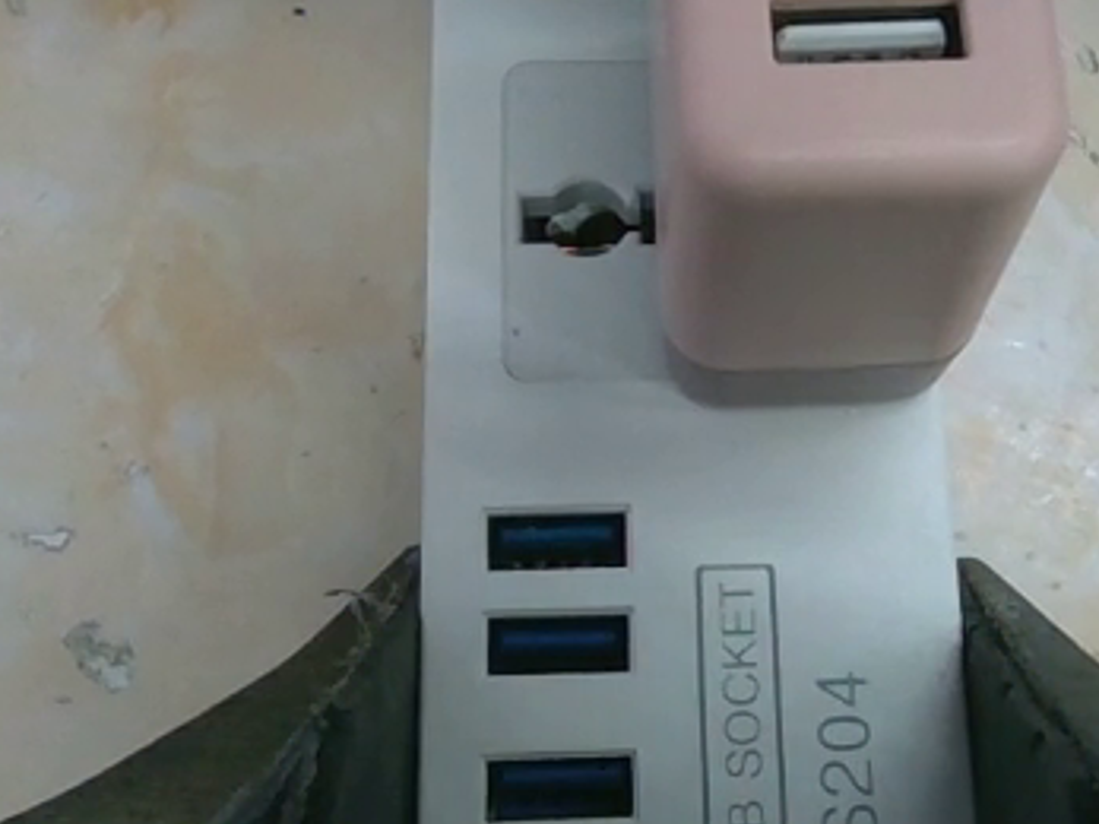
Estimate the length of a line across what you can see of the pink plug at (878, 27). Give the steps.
Actual span: about 2.5 cm
Endpoints: (661, 30), (1054, 26)
Apparent span = sqrt((1054 - 661)^2 + (30 - 26)^2) = 393 px
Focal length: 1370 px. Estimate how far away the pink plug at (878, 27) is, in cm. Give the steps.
Depth = focal length * actual span / apparent span = 1370 * 2.5 / 393 = 8.7 cm
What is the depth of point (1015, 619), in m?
0.124
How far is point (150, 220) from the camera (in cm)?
16.6
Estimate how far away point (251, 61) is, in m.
0.172
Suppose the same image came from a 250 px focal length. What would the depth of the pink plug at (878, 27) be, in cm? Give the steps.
Depth = focal length * actual span / apparent span = 250 * 2.5 / 393 = 1.6 cm
